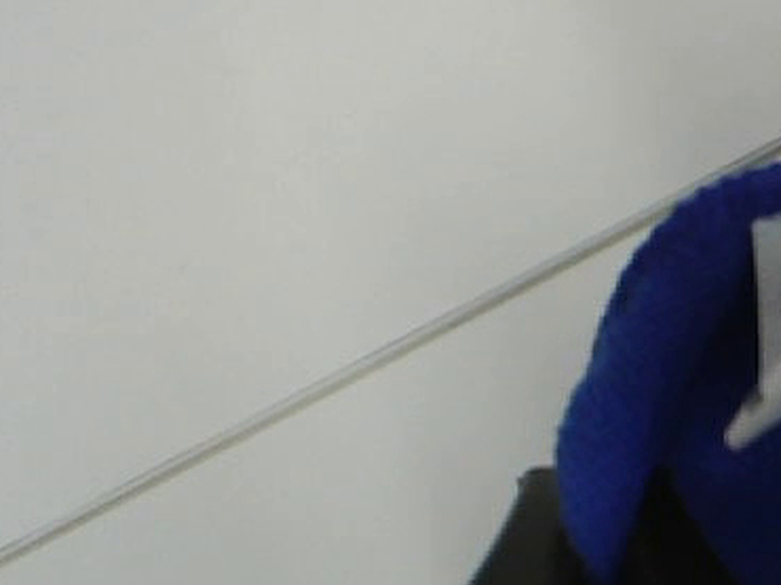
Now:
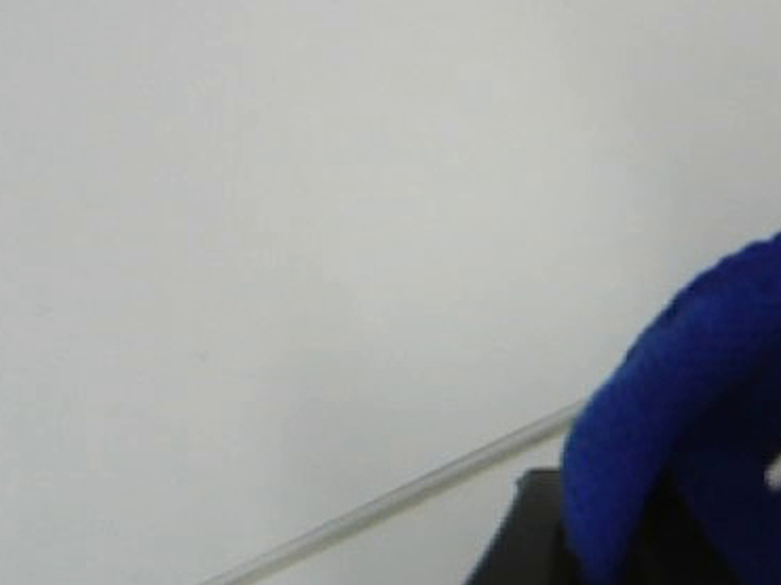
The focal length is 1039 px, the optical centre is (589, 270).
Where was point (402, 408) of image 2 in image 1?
[345, 303]
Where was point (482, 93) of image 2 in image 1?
[393, 39]
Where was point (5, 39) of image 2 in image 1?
out of view
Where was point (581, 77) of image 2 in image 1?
[476, 23]
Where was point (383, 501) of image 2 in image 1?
[335, 375]
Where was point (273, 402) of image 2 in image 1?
[239, 302]
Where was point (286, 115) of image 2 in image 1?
[226, 59]
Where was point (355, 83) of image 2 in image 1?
[284, 30]
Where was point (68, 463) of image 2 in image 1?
[72, 359]
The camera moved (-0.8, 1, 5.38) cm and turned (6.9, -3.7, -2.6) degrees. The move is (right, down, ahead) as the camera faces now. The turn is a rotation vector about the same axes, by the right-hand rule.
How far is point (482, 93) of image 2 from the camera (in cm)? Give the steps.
Same point in image 1: (393, 39)
Lens distortion: small
Corrected for the turn = (393, 39) rotated by (-6.9, 3.7, 2.6) degrees = (472, 162)
Shift in y = 162 - 93 = 69 px
Pixels from centre = 162 - 270 = -108 px
Depth = (focal length · move down - pixels from centre · move ahead) / shift = (1039 · 1 - (-108) · 5.38) / 69 = (1039 - (-581.04)) / 69 = 1620.04 / 69 = 23.5 cm
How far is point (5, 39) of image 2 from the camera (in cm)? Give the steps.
Same point in image 1: out of view, so can't triangulate
Depth by eye ≈ 28.2 cm
